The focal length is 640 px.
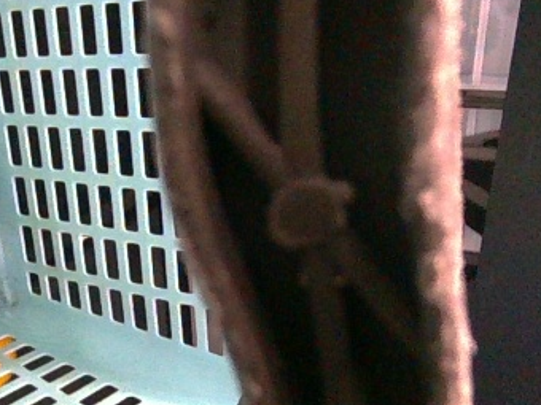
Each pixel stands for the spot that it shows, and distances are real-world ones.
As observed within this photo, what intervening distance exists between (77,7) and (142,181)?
0.083 metres

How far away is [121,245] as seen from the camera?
1.018 feet

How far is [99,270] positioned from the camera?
1.043 ft

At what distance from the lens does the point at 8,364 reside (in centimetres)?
31.0

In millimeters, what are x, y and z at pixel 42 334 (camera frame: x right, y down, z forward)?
(-123, 71, 329)

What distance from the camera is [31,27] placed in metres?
0.299

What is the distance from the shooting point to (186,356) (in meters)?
0.302

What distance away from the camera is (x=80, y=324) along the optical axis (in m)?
0.327

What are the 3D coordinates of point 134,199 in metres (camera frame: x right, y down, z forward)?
(-0.065, -0.001, 0.302)

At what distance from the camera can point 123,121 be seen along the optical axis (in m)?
0.295

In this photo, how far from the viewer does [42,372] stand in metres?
0.306

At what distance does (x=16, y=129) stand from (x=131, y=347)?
0.405 feet
